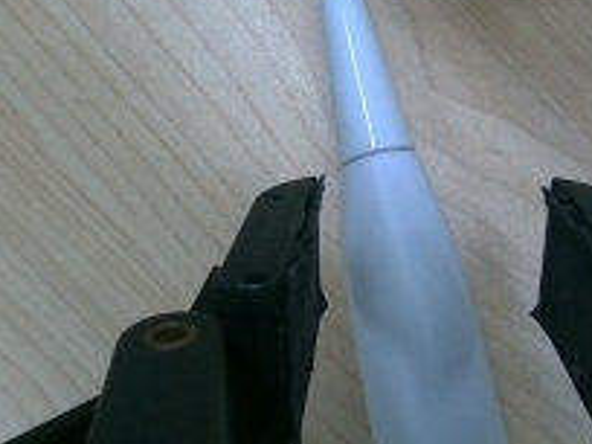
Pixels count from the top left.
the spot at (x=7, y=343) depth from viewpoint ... 14.6 centimeters.
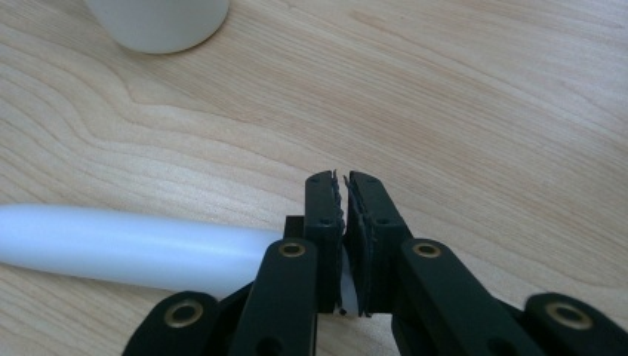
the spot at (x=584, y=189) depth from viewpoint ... 14.0 centimeters.
